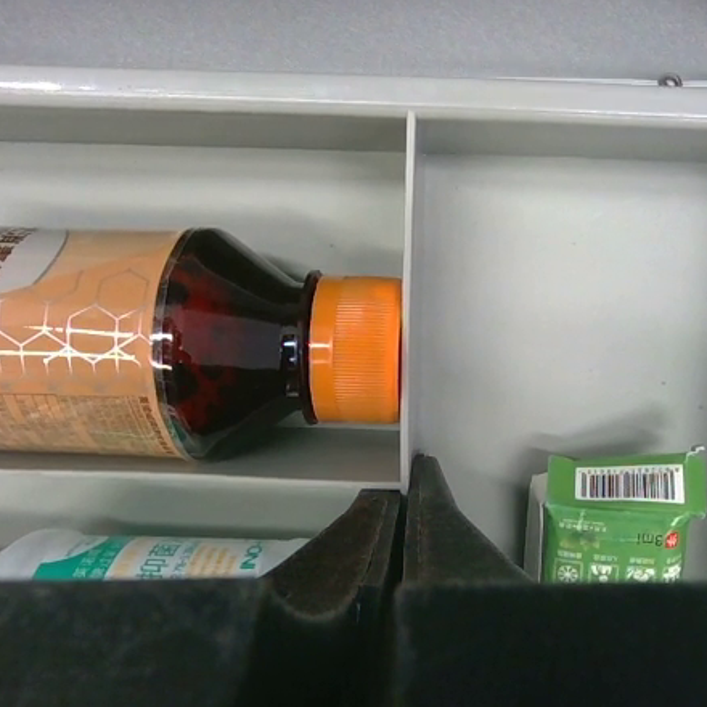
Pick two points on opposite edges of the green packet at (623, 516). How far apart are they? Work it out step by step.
Actual size ≈ 3.7 cm
Edge pixels: (529, 519), (704, 514)
Size in the image = √((704 − 529)² + (519 − 514)²) = 175 px
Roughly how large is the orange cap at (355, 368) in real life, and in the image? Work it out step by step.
Actual size ≈ 2.7 cm
Edge pixels: (355, 277), (355, 421)
Size in the image = 421 − 277 = 144 px
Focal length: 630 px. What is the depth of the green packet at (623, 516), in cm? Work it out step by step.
Distance = focal length × actual size / size in the image = 630 × 3.7 / 175 = 13.3 cm
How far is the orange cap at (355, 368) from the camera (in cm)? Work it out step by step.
Distance = focal length × actual size / size in the image = 630 × 2.7 / 144 = 11.8 cm
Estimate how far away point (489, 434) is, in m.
0.154
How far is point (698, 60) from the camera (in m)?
0.173
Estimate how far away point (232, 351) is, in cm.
11.0
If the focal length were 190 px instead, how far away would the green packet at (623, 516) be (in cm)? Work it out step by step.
Distance = focal length × actual size / size in the image = 190 × 3.7 / 175 = 4.0 cm
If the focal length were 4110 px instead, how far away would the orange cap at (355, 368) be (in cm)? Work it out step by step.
Distance = focal length × actual size / size in the image = 4110 × 2.7 / 144 = 77.1 cm
